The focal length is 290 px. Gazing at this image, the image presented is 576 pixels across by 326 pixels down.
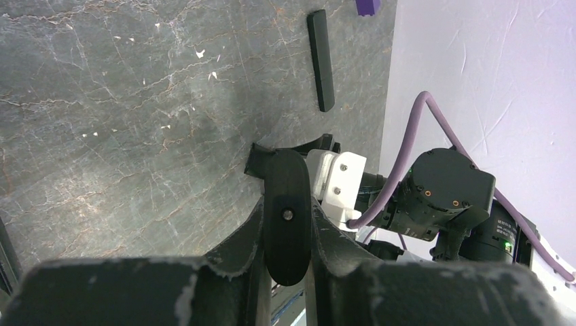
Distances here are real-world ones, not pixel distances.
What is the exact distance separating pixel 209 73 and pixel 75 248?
18.8 centimetres

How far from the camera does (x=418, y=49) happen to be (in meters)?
0.735

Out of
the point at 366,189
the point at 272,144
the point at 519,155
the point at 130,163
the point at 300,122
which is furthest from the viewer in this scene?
the point at 519,155

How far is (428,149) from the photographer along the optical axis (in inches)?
30.77

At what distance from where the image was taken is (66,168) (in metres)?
0.205

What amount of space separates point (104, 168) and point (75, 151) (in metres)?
0.024

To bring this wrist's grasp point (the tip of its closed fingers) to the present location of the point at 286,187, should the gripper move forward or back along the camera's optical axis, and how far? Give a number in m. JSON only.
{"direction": "back", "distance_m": 0.049}

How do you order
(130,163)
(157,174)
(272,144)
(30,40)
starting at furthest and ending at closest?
(272,144) → (157,174) → (130,163) → (30,40)

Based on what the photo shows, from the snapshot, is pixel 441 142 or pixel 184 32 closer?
pixel 184 32

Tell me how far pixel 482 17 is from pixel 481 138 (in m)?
0.275

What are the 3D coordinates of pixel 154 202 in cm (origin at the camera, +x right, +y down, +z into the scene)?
(-12.6, 3.5, 26.8)

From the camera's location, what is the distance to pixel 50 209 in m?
0.201

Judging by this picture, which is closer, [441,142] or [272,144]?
[272,144]

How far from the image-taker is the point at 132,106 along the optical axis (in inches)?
9.24

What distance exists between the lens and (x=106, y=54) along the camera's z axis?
0.212 m

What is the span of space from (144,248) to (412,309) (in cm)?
28.7

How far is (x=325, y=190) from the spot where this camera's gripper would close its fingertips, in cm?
9.4

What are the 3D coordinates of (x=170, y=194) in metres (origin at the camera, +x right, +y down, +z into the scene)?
(-0.117, 0.029, 0.280)

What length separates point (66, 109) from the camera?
19.8cm

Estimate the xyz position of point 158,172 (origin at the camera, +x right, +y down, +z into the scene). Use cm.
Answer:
(-12.2, 0.7, 26.5)

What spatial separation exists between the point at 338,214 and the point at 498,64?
25.79 inches

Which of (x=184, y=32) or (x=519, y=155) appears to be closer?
(x=184, y=32)

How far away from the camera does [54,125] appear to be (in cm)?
19.4

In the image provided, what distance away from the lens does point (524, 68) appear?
635 mm

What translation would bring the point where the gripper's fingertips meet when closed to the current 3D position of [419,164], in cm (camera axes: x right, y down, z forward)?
(11.1, -1.8, 10.3)

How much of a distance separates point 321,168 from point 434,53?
2.107 feet

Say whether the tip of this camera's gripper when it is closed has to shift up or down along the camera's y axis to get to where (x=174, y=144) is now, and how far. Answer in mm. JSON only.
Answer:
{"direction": "up", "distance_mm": 37}
